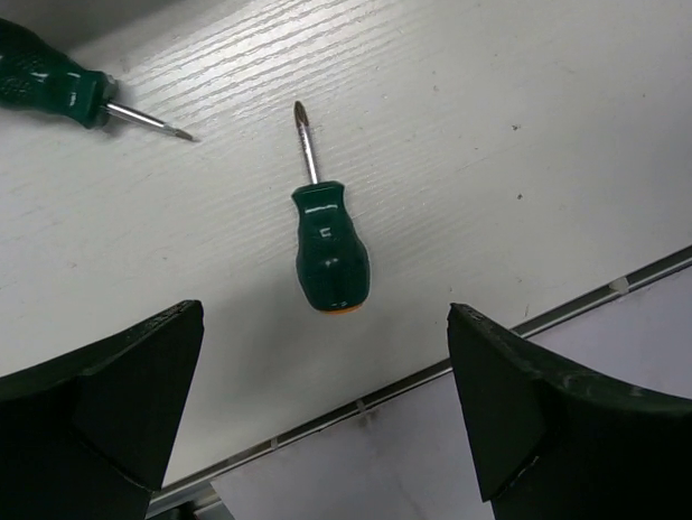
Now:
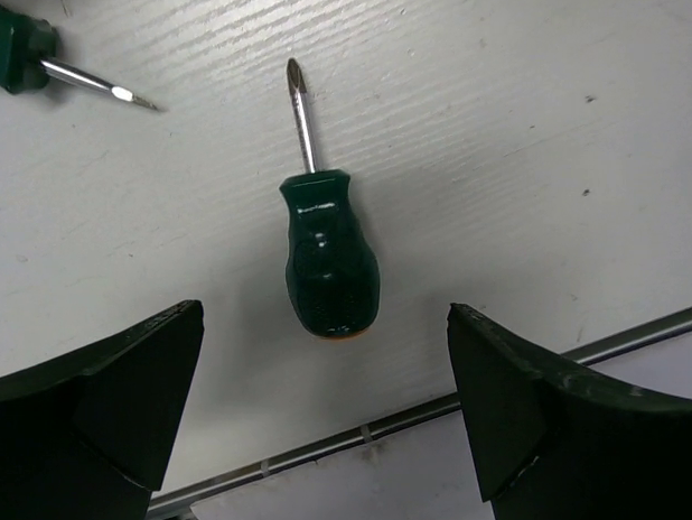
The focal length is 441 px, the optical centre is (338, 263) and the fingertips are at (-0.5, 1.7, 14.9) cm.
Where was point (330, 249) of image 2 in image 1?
[332, 240]
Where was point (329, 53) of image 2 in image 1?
[324, 97]
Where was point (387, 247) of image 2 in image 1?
[373, 243]
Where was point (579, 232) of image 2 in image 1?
[518, 227]
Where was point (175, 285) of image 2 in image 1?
[201, 281]
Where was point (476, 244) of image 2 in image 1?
[442, 239]
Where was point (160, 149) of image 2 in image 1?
[193, 171]
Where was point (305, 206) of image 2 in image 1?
[311, 207]
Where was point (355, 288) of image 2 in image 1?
[351, 271]
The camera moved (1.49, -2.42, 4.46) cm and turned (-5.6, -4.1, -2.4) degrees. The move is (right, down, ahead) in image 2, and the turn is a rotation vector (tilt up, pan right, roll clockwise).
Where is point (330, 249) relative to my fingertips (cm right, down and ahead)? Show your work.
Same point in image 1: (332, 240)
Lens distortion: small
Without the rotation = (332, 240) rotated by (5.6, 4.1, 2.4) degrees = (366, 197)
Parallax in y = 197 - 249 = -52 px
Pixels from centre = 197 - 263 = -66 px
Depth = (focal length · move down - pixels from centre · move ahead) / parallax = (441 · (-2.42) - (-66) · 4.46) / (-52) = (-1067.22 - (-294.36)) / (-52) = -772.86 / (-52) = 14.9 cm
Right of the camera = (x - centre x) · depth / focal length = (330 - 338) · 14.9 / 441 = -0.3 cm
Down from the camera = (y - centre y) · depth / focal length = (249 - 263) · 14.9 / 441 = -0.5 cm
Offset = (right, down, depth) - fingertips = (-0.3, -0.5, 14.9) - (-0.5, 1.7, 14.9) = (0.2, -2.2, 0.0) cm
If I closed now, would that point be between the fingertips? no
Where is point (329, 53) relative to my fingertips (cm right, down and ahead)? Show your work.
Same point in image 1: (324, 97)
Lens distortion: small
Without the rotation = (324, 97) rotated by (5.6, 4.1, 2.4) degrees = (364, 46)
Parallax in x = 364 - 329 = 35 px
Pixels from centre = 364 - 338 = 26 px
Depth = (focal length · move right - pixels from centre · move ahead) / parallax = (441 · 1.49 - 26 · 4.46) / 35 = (657.09 - 115.96) / 35 = 541.13 / 35 = 15.5 cm
Right of the camera = (x - centre x) · depth / focal length = (329 - 338) · 15.5 / 441 = -0.3 cm
Down from the camera = (y - centre y) · depth / focal length = (53 - 263) · 15.5 / 441 = -7.4 cm
Offset = (right, down, depth) - fingertips = (-0.3, -7.4, 15.5) - (-0.5, 1.7, 14.9) = (0.2, -9.1, 0.6) cm
If I closed now, would that point be between the fingertips? no
